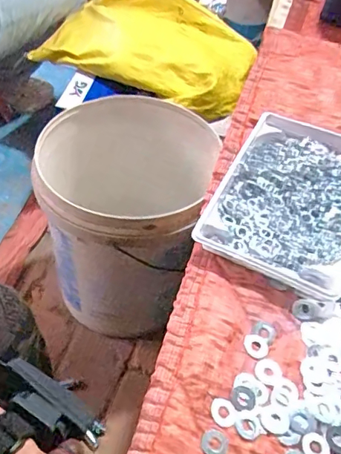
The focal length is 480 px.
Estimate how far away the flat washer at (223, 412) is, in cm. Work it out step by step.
Endpoints: (223, 398), (223, 427)
Actual span ≈ 2.5 cm
Span in the image = 427 - 398 = 29 px
Depth = focal length × actual span / span in the image = 480 × 2.5 / 29 = 41.4 cm
